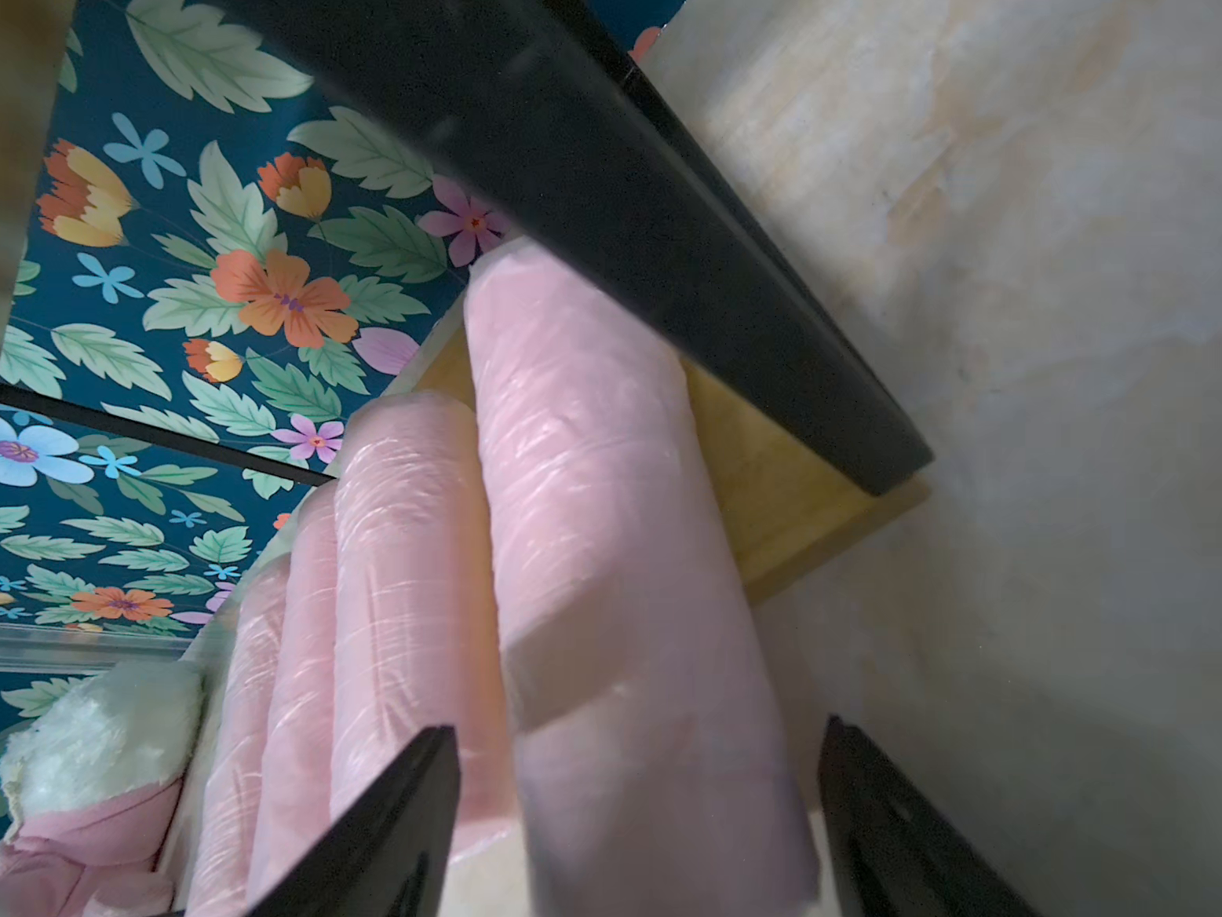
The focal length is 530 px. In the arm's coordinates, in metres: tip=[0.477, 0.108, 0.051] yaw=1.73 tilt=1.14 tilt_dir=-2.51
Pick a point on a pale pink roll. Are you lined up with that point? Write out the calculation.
Pale pink roll: pixel (617, 844)
Spot straight below the gripper: (747, 756)
Error right in the picture ~ 0.005 m, ignoring height (the point only appears left of the landing spot because of the viewpoint)
Error up in the picture ~ -0.012 m
Picture right, in the arm's axes = (cos(yaw), sin(yaw)) = (cos(1.73), sin(1.73)) = (-0.159, 0.987)
Picture up, in the arm's axes = (-sin(yaw), cos(yaw)) = (-0.987, -0.159)
Move = error right * picture right + error up * picture up = 0.005 * (-0.159, 0.987) + (-0.012) * (-0.987, -0.159) = (0.011, 0.007) m
New position = tip + move = (0.477, 0.108) + (0.011, 0.007) = (0.488, 0.115) m
Distance to move = sqrt(0.011**2 + 0.007**2) = 0.013 m
Lined up (within 0.02 m)? 0.013 < 0.02, so yes
